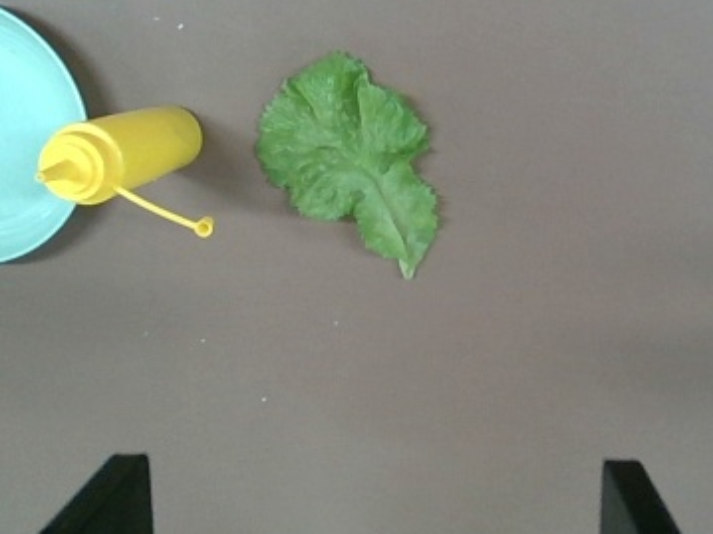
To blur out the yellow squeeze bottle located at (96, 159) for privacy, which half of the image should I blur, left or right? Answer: Left
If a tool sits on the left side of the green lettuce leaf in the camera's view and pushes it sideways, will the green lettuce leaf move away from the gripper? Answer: No
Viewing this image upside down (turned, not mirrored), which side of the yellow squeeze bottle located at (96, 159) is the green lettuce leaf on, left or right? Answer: Left
